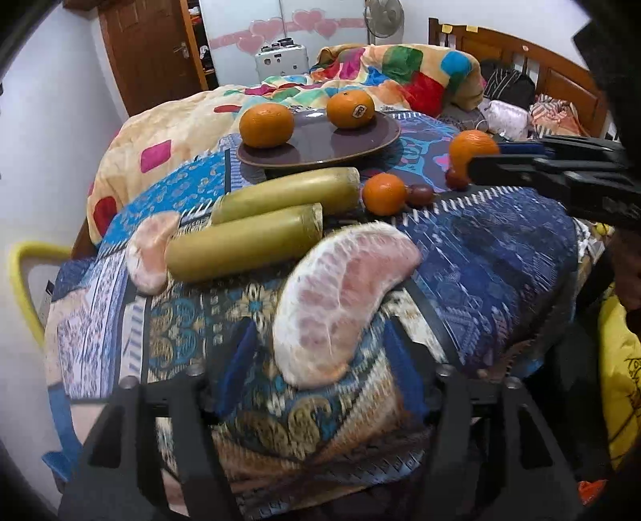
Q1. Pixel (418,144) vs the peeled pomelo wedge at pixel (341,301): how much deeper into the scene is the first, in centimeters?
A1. My estimate is 13.7 centimeters.

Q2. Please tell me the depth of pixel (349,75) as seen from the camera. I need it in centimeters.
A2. 74.7 centimeters.

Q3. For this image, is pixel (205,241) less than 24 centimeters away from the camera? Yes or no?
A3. Yes

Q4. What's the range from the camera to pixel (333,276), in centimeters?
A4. Around 12.9 centimeters.

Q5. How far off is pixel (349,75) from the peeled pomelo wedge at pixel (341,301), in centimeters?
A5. I get 95.5 centimeters.

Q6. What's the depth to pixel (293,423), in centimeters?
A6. 9.9 centimeters, roughly.

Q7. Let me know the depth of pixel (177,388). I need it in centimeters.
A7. Around 6.2 centimeters.

